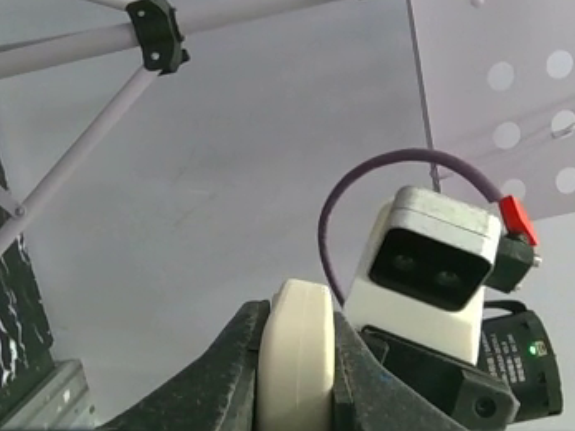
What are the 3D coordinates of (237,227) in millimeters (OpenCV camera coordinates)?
(-58, 15, 771)

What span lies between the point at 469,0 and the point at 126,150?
448 mm

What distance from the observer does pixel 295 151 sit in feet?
2.457

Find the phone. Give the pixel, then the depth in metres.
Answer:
(295,388), 0.094 metres

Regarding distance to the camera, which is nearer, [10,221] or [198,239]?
[10,221]

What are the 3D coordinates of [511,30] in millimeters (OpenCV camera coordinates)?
(156, -129, 452)

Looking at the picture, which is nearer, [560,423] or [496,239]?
[496,239]

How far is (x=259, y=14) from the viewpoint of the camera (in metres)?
0.492

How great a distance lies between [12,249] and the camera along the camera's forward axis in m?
0.731

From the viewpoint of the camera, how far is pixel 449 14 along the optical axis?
44.5 centimetres

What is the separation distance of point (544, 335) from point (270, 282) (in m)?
0.484

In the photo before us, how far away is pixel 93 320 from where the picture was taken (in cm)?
80.6

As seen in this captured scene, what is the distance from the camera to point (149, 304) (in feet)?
2.617

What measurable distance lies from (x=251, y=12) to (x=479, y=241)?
0.318 m

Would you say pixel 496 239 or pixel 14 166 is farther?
pixel 14 166

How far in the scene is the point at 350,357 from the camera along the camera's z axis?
10.8 cm

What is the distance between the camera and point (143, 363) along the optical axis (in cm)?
81.6
